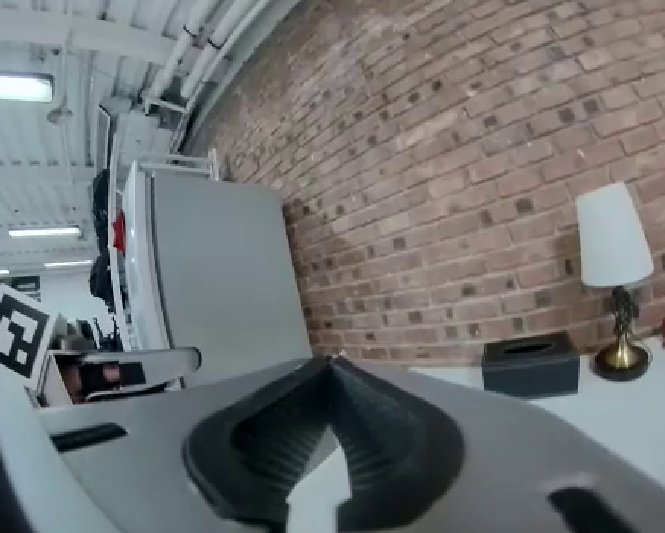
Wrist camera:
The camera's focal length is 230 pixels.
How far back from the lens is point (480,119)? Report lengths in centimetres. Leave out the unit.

48.5

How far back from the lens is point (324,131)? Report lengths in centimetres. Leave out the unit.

80.5

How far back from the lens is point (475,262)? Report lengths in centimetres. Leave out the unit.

56.1

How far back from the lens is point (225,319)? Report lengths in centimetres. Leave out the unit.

65.1

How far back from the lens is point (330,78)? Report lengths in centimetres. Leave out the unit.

74.6

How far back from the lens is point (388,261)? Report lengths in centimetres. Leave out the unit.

72.3

